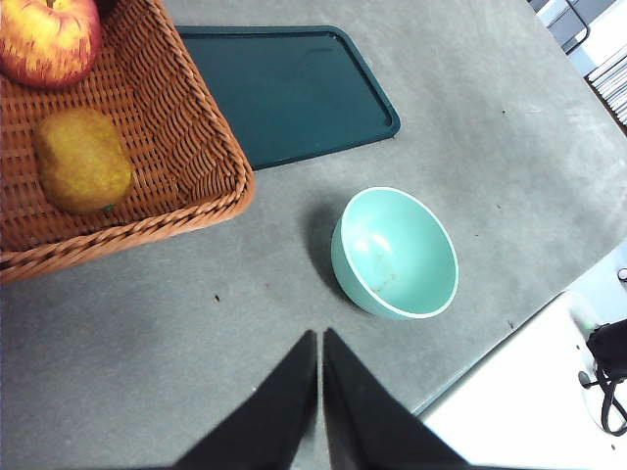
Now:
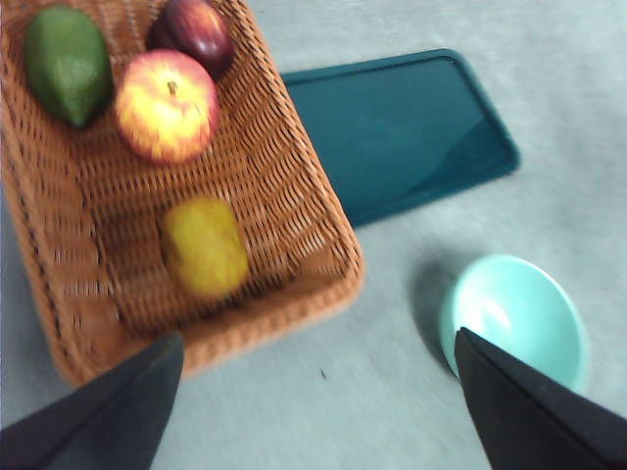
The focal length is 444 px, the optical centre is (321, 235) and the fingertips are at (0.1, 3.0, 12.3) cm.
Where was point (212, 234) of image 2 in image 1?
[92, 139]
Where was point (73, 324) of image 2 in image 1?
out of view
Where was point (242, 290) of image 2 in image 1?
[128, 213]
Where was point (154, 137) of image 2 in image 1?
[28, 44]
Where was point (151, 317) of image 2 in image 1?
[24, 233]
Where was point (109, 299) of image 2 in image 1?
out of view
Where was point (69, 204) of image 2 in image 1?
out of view
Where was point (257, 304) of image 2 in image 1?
[142, 218]
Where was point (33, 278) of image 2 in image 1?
out of view
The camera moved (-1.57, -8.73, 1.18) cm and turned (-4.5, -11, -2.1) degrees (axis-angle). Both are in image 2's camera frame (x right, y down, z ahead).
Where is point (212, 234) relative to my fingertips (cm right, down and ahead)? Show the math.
Same point in image 1: (92, 139)
Lens distortion: small
Corrected for the turn = (92, 139) rotated by (4.5, 11, 2.1) degrees = (192, 104)
Parallax in y = 104 − 234 = -130 px
Pixels from centre = 104 − 235 = -131 px
Depth = (focal length × move down − pixels from centre × move ahead) / parallax = (444 × (-8.73) − (-131) × 1.18) / (-130) = (-3876.12 − (-154.58)) / (-130) = -3721.54 / (-130) = 28.6 cm
Right of the camera = (x − centre x) × depth / focal length = (212 − 321) × 28.6 / 444 = -7.0 cm
Down from the camera = (y − centre y) × depth / focal length = (234 − 235) × 28.6 / 444 = -0.1 cm
Offset = (right, down, depth) − fingertips = (-7.0, -0.1, 28.6) − (0.1, 3.0, 12.3) = (-7.1, -3.1, 16.3) cm
Between the fingers? no
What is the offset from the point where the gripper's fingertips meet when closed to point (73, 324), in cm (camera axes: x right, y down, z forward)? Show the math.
Same point in image 1: out of view, so can't triangulate
Estimated depth ≈ 24.6 cm
Right of the camera = (x − centre x) × depth / focal length = (73 − 321) × 24.6 / 444 = -13.7 cm
Down from the camera = (y − centre y) × depth / focal length = (324 − 235) × 24.6 / 444 = 4.9 cm
Offset = (right, down, depth) − fingertips = (-13.7, 4.9, 24.6) − (0.1, 3.0, 12.3) = (-13.8, 1.9, 12.3) cm
Between the fingers? no
